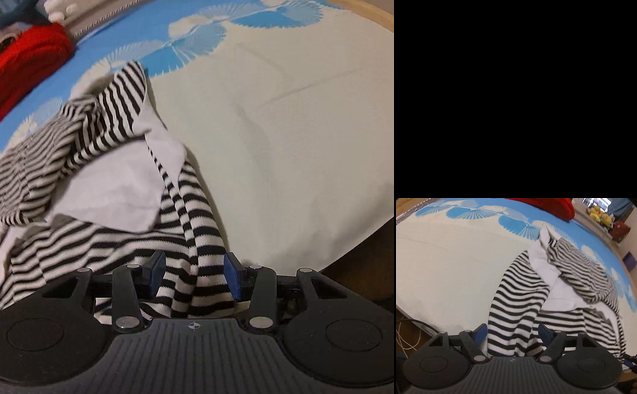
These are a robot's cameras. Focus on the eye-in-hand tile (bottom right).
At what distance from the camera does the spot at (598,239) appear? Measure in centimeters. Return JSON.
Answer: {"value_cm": 82.9}
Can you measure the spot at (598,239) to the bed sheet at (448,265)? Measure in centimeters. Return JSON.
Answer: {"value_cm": 136.6}
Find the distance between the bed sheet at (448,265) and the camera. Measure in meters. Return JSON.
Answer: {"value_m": 0.215}
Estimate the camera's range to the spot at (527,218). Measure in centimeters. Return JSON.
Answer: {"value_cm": 44.8}
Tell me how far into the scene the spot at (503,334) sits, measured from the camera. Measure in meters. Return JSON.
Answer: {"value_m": 0.162}
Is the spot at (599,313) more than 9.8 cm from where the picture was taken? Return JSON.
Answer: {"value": true}
